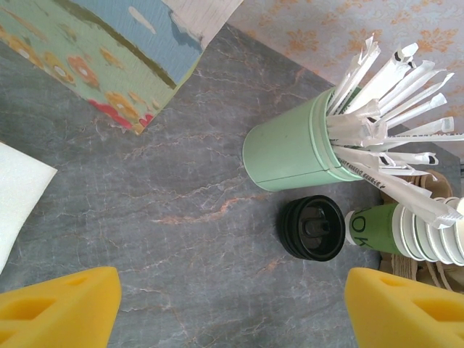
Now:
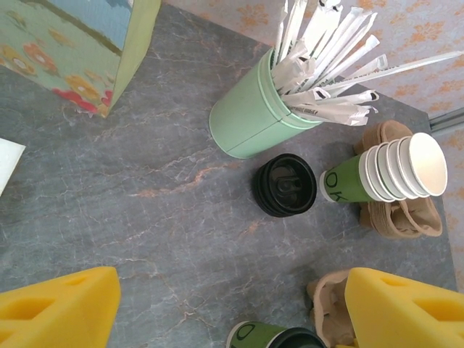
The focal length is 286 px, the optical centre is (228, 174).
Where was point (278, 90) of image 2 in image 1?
[332, 140]
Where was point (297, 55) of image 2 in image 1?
[366, 115]
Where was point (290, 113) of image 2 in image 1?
[340, 166]
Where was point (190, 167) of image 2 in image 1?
[217, 196]
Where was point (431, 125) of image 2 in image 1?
[462, 170]
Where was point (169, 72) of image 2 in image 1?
[208, 91]
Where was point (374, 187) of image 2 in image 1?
[406, 243]
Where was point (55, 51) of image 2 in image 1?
[101, 68]
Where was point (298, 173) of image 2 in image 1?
[327, 216]
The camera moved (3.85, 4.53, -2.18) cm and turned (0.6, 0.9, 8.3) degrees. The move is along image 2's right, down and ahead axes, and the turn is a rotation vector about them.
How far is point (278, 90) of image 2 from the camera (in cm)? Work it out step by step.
Match in image 1: (332, 140)
Lens distortion: small
Corrected for the turn = (332, 140) rotated by (-0.6, -0.9, -8.3) degrees = (321, 129)
Shift in x = 321 - 278 = 43 px
Pixels from centre = 321 - 228 = 93 px
Depth = (focal length × move right - pixels from centre × move ahead) / shift = (286 × 3.85 - 93 × (-2.18)) / 43 = (1101.1 - (-202.74)) / 43 = 1303.84 / 43 = 30.3 cm
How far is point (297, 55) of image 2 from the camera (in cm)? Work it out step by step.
Match in image 1: (366, 115)
Lens distortion: small
Corrected for the turn = (366, 115) rotated by (-0.6, -0.9, -8.3) degrees = (351, 100)
Shift in x = 351 - 297 = 54 px
Pixels from centre = 351 - 228 = 123 px
Depth = (focal length × move right - pixels from centre × move ahead) / shift = (286 × 3.85 - 123 × (-2.18)) / 54 = (1101.1 - (-268.14)) / 54 = 1369.24 / 54 = 25.4 cm
